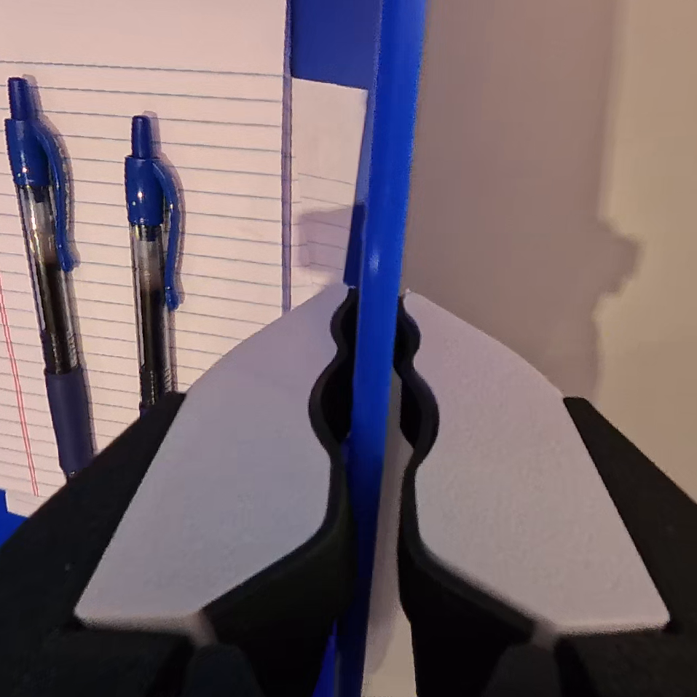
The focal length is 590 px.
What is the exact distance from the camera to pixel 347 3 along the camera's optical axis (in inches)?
5.93

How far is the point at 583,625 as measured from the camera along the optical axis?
0.062 meters

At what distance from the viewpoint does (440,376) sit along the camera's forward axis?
0.097m

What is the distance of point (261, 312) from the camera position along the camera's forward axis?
185mm

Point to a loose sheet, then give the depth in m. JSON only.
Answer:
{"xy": [328, 130], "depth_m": 0.162}

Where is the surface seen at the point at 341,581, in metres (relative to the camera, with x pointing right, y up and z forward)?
(-0.001, -0.030, 0.077)

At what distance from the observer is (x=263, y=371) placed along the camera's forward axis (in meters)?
0.099

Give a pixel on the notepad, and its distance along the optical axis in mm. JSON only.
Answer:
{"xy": [101, 9], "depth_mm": 164}

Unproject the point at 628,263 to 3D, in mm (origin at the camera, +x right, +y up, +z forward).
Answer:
(80, 24, 162)

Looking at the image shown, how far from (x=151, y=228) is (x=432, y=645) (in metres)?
0.143

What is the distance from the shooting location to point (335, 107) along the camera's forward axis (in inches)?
6.28

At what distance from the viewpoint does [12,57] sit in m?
0.174

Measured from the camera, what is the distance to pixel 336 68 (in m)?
0.157

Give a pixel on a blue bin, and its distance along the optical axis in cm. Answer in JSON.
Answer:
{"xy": [389, 25], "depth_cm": 7.7}
